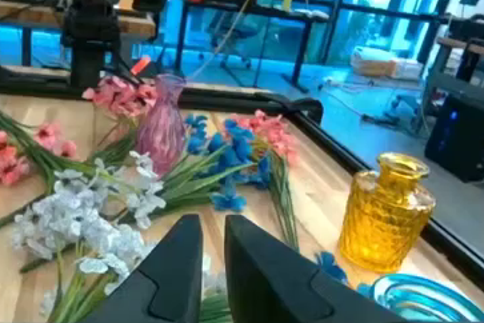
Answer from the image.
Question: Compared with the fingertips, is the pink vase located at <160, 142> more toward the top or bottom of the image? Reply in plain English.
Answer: The pink vase located at <160, 142> is nearer the top of the image than the fingertips.

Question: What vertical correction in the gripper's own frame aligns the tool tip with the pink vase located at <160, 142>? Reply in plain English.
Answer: The gripper should go 0.099 m down.

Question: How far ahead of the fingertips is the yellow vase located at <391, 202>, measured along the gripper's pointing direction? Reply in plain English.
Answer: It's 0.243 m.

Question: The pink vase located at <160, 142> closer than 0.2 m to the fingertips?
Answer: No

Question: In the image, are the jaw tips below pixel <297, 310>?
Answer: No.

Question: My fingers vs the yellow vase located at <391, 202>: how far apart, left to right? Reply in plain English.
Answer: Something like 0.172 m right.

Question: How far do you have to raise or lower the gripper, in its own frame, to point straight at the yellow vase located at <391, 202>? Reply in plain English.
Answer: Move the gripper 0.108 m down.

